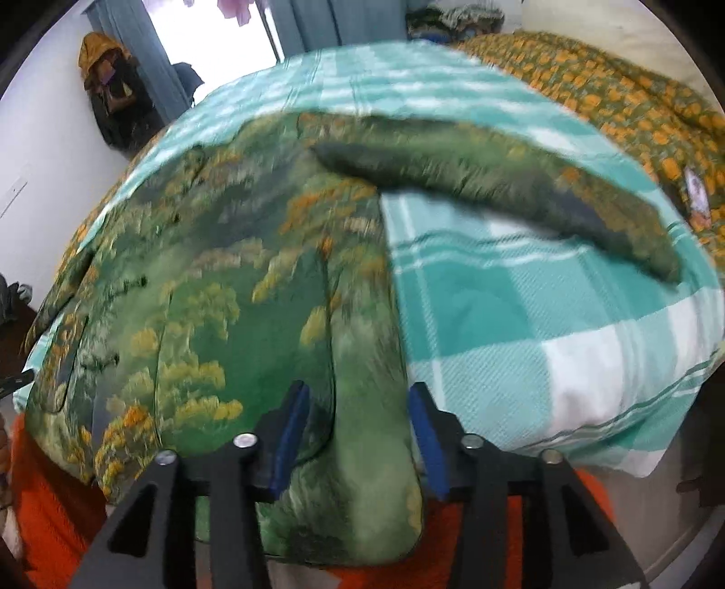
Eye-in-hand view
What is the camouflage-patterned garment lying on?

A checked cloth on a bed

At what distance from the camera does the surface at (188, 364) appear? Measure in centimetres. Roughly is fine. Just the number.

16

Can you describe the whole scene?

A green camouflage-patterned garment is spread out on a bed covered with a teal and white checked cloth, with one sleeve stretched out to the right. Dark gripper jaws reach in from the bottom, near red-orange fabric. Behind the bed are a bright window with grey-blue curtains and some clothes hanging on the left, and a patterned orange and green cover is on the right.

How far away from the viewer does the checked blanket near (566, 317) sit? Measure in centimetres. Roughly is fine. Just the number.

15

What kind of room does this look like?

A bedroom

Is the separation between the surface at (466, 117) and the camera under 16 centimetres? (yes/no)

no

